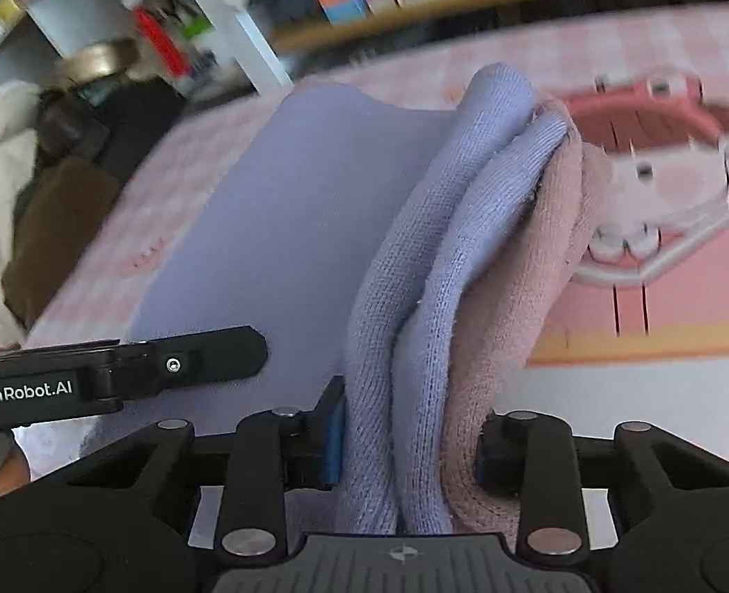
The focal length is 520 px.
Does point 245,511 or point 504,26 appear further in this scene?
point 504,26

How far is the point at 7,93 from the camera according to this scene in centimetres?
68.1

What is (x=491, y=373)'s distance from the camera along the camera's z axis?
117 mm

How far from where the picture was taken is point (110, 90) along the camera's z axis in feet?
2.35

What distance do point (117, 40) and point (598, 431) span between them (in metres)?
0.81

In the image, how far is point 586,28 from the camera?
0.37 m

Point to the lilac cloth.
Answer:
(293, 220)

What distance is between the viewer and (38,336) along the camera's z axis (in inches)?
19.32

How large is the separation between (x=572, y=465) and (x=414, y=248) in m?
0.07

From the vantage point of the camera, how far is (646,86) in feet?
0.98

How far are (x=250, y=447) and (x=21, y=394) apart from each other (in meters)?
0.09

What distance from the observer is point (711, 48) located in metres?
0.29

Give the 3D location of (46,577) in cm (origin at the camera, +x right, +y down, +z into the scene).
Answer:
(-3.8, 3.3, 4.6)

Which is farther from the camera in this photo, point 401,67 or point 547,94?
point 401,67

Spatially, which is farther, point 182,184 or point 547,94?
point 182,184

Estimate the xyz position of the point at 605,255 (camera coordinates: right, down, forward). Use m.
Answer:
(0.121, -0.020, 0.241)

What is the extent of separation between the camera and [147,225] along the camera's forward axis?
1.665 feet

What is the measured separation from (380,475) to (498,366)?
37 mm
